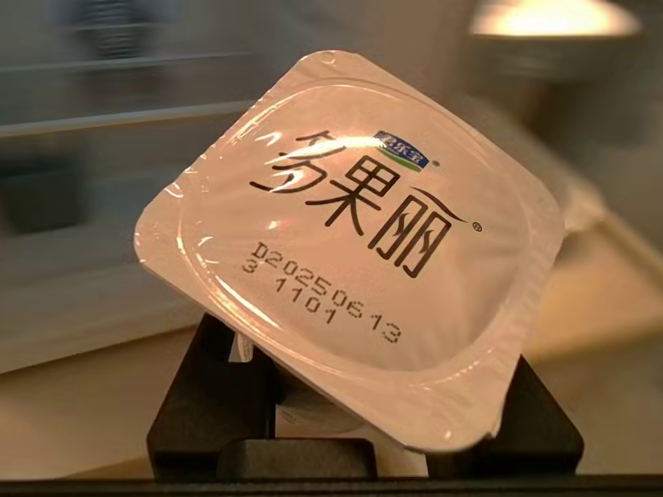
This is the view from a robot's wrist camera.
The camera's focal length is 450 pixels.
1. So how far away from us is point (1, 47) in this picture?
~39.8 centimetres
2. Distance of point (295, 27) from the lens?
~43.3 centimetres
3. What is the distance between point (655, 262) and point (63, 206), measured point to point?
~73.9 centimetres
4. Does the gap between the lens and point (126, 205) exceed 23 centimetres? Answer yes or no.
yes
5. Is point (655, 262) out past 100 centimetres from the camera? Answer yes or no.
no
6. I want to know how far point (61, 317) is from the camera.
~39.1 centimetres
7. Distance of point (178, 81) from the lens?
~48.4 centimetres
